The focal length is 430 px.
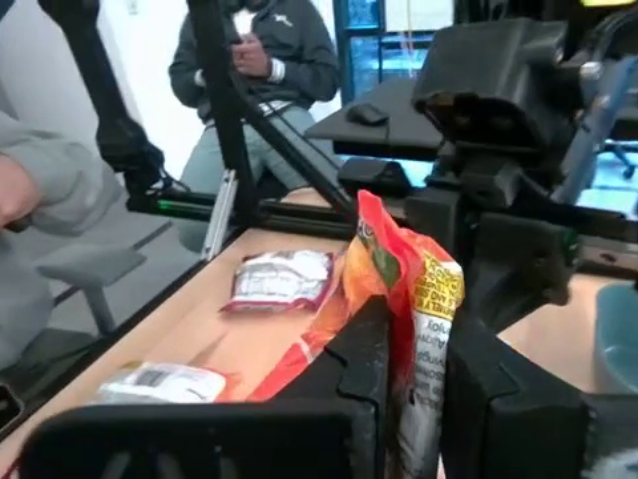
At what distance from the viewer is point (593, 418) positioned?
0.04 metres

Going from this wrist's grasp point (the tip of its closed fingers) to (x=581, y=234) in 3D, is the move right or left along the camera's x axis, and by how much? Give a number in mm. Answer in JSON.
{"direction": "right", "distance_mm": 85}

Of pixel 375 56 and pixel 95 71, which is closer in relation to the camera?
pixel 95 71

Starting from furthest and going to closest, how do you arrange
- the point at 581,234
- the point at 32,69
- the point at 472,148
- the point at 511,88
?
the point at 32,69 > the point at 472,148 > the point at 581,234 > the point at 511,88

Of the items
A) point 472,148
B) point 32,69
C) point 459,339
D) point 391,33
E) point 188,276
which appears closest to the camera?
point 459,339

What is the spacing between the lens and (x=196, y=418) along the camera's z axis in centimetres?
3.6

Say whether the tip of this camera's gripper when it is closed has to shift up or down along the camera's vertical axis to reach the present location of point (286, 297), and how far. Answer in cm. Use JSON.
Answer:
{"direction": "down", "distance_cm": 5.5}

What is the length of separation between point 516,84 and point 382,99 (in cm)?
111.3

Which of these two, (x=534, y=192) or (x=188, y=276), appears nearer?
(x=534, y=192)

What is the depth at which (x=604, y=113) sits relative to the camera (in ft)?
0.62

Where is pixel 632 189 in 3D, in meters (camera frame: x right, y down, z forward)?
(1.889, -0.302, 2.387)

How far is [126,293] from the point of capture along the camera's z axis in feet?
2.33

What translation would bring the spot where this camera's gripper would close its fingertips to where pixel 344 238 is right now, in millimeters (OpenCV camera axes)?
(21, -20, 590)

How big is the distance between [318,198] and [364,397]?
0.78 meters

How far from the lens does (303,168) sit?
2.177 ft

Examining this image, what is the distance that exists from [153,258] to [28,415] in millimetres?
361

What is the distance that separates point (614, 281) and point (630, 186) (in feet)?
8.11

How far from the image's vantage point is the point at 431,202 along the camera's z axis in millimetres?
191

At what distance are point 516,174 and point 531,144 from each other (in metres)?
0.01

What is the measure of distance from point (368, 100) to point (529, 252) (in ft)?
3.62

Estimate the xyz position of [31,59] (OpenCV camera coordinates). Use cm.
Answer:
(-149.4, -94.3, 242.1)

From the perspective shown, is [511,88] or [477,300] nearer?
[511,88]

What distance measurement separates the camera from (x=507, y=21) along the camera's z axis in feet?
0.49

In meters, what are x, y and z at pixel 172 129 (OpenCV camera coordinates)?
(-0.980, -0.742, 3.033)

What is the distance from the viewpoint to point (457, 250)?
188mm

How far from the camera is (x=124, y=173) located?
0.86m

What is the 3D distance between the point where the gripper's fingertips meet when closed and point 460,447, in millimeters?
38
